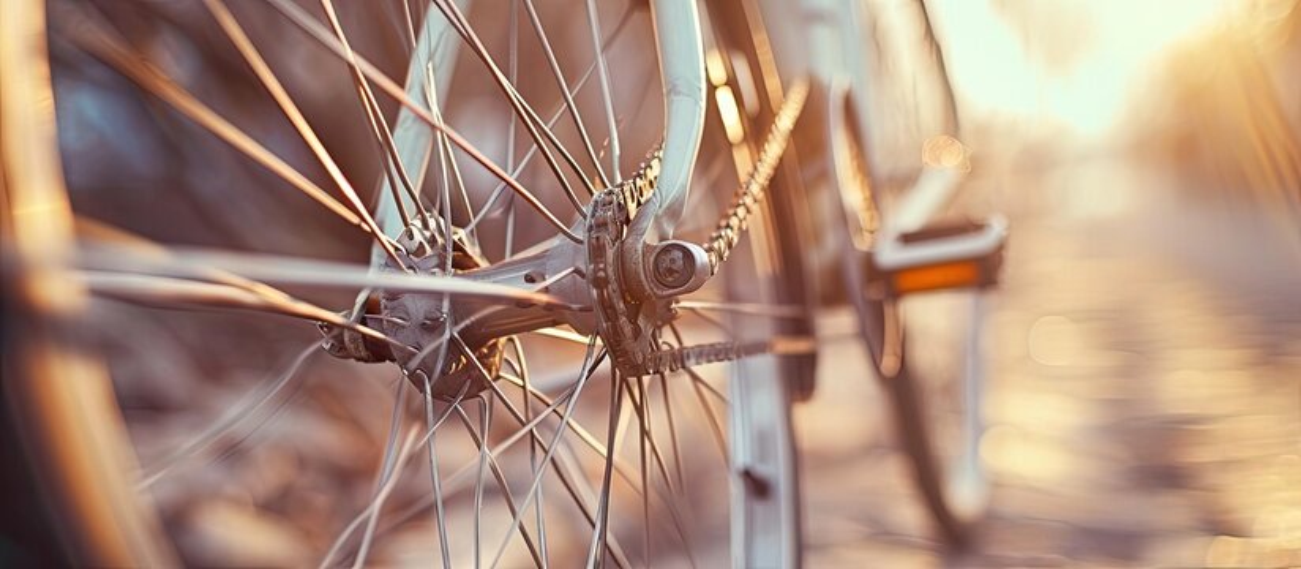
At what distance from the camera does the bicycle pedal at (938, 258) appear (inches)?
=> Looks like 43.0 inches.
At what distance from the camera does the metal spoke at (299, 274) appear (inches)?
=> Looks like 25.0 inches.
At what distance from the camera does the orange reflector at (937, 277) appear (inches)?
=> Looks like 43.1 inches.
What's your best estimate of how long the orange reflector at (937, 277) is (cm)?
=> Probably 5.4 centimeters.
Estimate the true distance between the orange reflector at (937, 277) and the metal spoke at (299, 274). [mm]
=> About 554 millimeters, straight-line.
